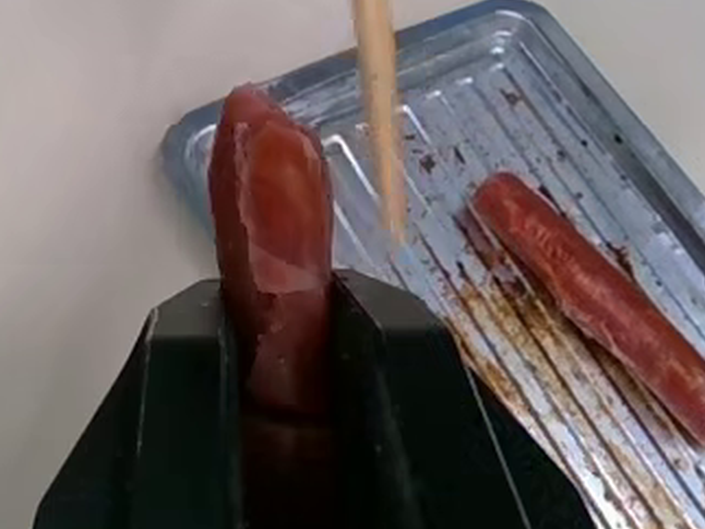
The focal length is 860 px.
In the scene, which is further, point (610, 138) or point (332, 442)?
point (610, 138)

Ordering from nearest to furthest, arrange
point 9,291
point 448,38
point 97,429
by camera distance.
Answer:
point 97,429 < point 9,291 < point 448,38

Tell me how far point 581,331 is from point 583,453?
0.03m

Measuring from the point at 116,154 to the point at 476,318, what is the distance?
111 millimetres

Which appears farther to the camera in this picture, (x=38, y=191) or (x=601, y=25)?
(x=601, y=25)

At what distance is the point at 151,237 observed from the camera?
0.24 metres

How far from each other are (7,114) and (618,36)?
0.20 metres

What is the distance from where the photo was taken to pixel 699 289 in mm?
260

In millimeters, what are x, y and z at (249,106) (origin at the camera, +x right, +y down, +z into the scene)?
(-11, -17, 93)

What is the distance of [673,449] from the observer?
0.24 m

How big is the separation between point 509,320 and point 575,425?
0.104 feet

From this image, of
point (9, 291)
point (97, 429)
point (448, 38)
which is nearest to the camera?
point (97, 429)

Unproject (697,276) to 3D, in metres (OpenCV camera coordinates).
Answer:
(0.097, 0.003, 0.261)

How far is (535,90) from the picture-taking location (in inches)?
10.82

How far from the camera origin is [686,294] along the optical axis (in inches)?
10.17

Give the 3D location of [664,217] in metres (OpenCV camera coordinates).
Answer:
(0.090, -0.014, 0.265)

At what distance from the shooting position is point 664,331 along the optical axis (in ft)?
0.78

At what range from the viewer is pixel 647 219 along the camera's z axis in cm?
26.4

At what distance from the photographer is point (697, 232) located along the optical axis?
0.856 feet

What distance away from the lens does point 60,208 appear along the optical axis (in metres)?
0.23

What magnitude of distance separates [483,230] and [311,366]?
173mm

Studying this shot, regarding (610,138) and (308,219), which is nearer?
(308,219)

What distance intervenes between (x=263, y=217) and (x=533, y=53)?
0.690 feet
